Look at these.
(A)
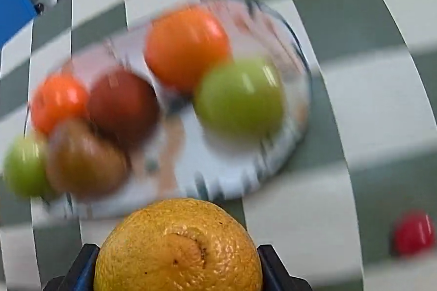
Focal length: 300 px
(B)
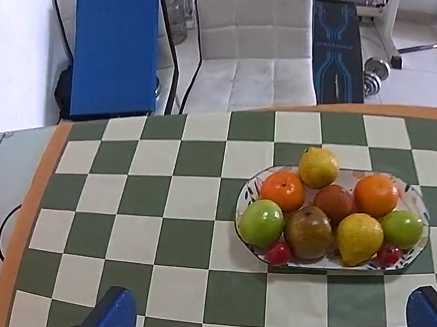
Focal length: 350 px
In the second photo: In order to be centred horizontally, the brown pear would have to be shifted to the left.
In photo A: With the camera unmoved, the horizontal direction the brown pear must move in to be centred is right.
